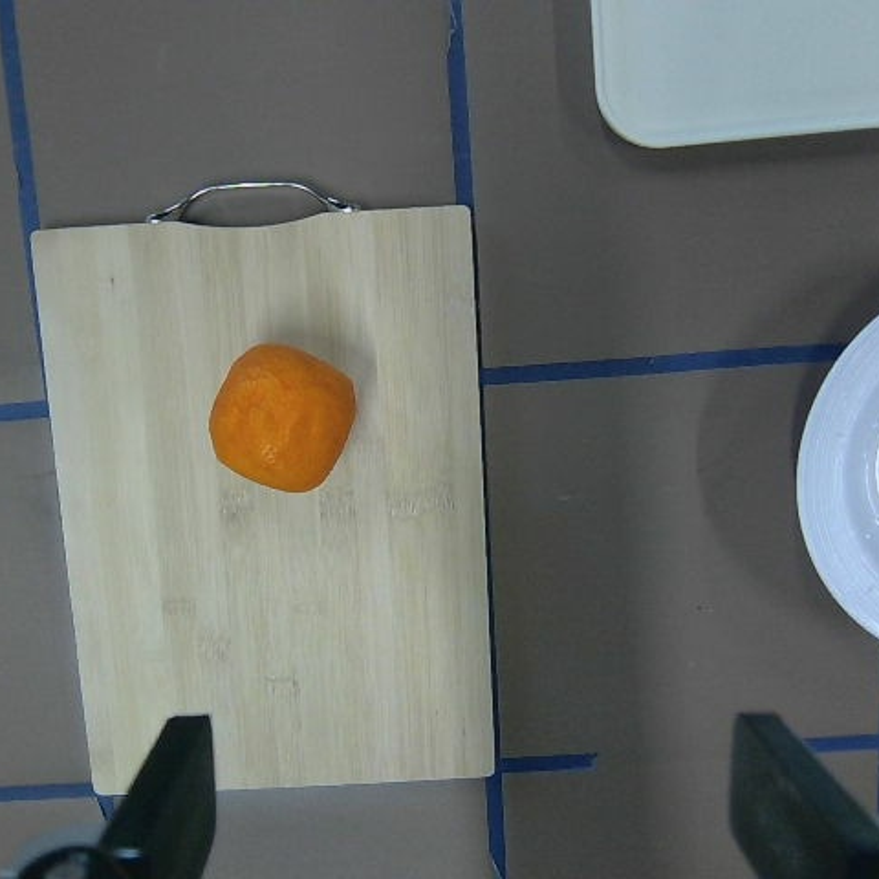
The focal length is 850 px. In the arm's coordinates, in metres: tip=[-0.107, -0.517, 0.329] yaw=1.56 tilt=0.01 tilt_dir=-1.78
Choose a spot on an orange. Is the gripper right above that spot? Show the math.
Orange: pixel (282, 416)
Going straight down, the gripper lands at: (429, 480)
Offset right in the image ~ -0.070 m
Offset up in the image ~ 0.044 m
Image right, in the arm's axes = (cos(yaw), sin(yaw)) = (cos(1.56), sin(1.56)) = (0.011, 1.000)
Image up, in the arm's axes = (-sin(yaw), cos(yaw)) = (-1.000, 0.011)
Move = offset right * image right + offset up * image up = -0.070 * (0.011, 1.000) + 0.044 * (-1.000, 0.011) = (-0.045, -0.070) m
New position = tip + move = (-0.107, -0.517) + (-0.045, -0.070) = (-0.152, -0.587) m
Distance to move = sqrt((-0.045)**2 + (-0.070)**2) = 0.083 m
Lined up (within 0.02 m)? 0.083 >= 0.02, so no
